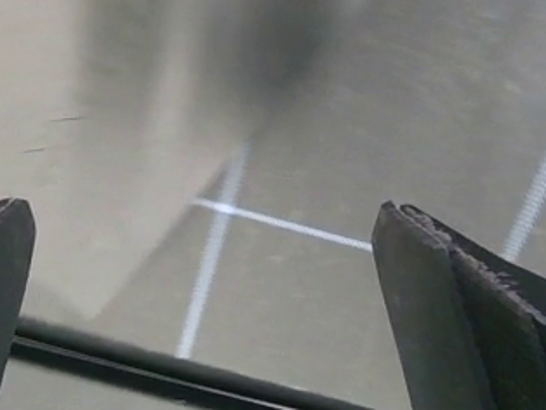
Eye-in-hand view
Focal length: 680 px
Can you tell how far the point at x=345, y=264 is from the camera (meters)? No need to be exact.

0.26 metres

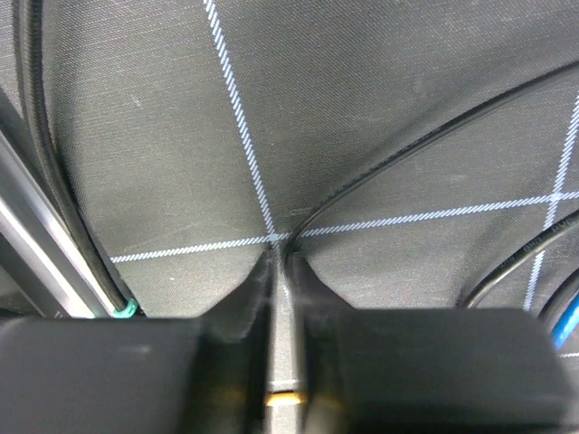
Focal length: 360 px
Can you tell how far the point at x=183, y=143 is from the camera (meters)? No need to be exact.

0.12 metres

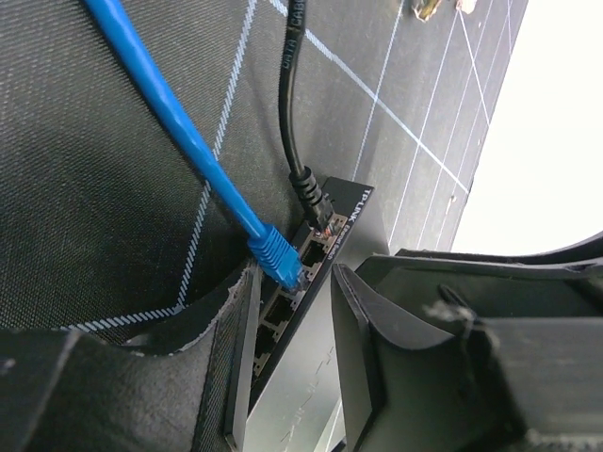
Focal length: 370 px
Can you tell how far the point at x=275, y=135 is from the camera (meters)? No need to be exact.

0.14 metres

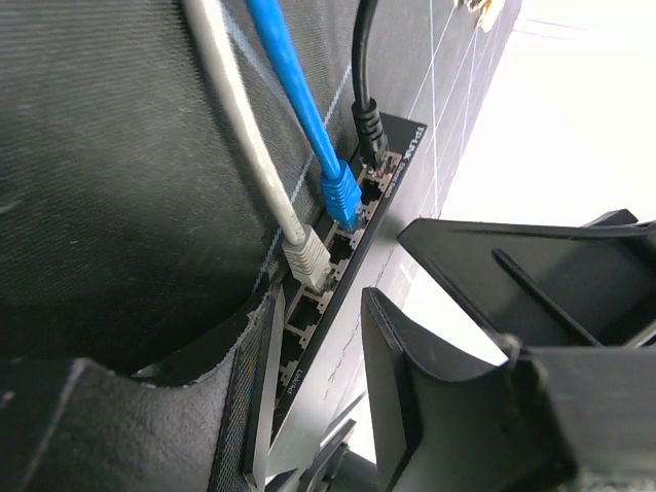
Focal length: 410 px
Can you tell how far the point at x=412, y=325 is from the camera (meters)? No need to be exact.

0.10 metres

